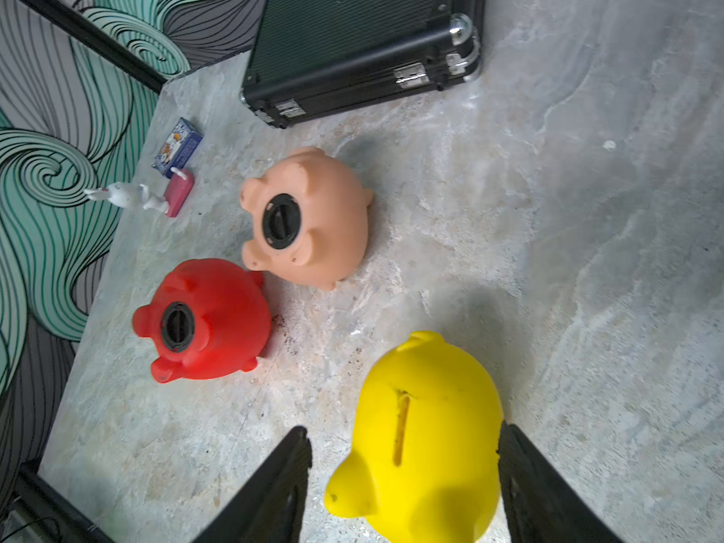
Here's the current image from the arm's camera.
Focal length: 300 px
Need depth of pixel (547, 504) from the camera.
About 5.9 centimetres
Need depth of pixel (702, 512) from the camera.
About 16.1 centimetres
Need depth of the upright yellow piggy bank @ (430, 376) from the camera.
About 17.7 centimetres
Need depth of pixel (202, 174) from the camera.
About 54.0 centimetres
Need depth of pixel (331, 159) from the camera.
About 27.4 centimetres
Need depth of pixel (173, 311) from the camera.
About 31.1 centimetres
